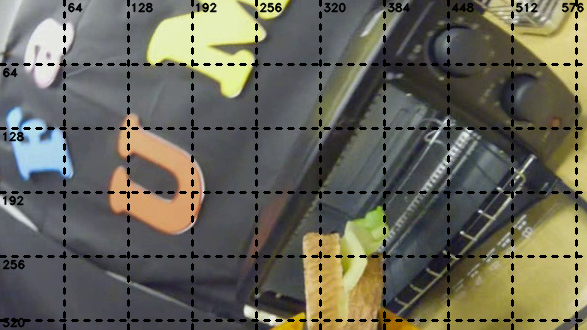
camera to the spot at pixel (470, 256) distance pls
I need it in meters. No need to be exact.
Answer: Approximately 0.27 m.
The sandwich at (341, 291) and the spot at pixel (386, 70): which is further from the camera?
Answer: That would be the spot at pixel (386, 70).
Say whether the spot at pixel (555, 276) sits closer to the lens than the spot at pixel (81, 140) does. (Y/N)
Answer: Y
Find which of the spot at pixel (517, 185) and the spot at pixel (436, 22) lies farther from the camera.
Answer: That's the spot at pixel (517, 185).
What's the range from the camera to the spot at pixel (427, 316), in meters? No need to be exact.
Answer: It's 0.27 m away.
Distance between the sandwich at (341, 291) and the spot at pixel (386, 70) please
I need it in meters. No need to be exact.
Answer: Looks like 0.14 m.
